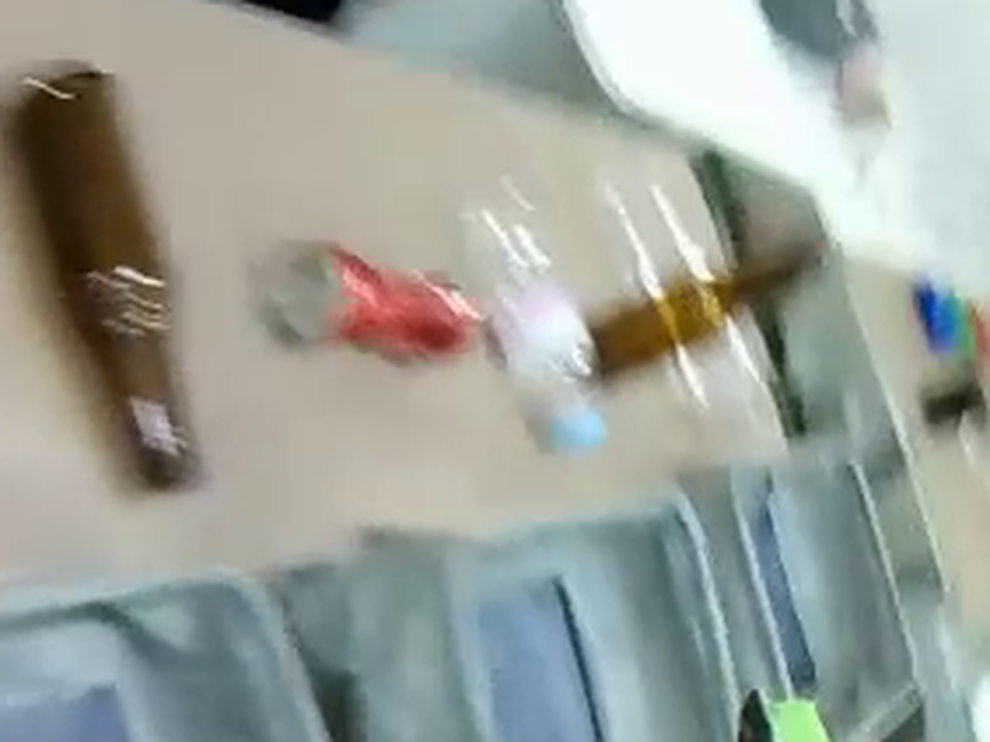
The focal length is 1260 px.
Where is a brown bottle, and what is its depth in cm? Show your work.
Location: (71, 148)
Opposite edges: (51, 73), (169, 487)
Apparent span = √((169 - 51)² + (487 - 73)²) = 430 px
Actual span ≈ 19.4 cm
Depth = focal length × actual span / apparent span = 1260 × 19.4 / 430 = 56.8 cm
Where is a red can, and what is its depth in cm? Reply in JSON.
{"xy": [327, 295], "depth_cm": 64.9}
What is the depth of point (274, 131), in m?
0.725
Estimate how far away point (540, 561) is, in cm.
73.2
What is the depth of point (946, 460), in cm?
190.9
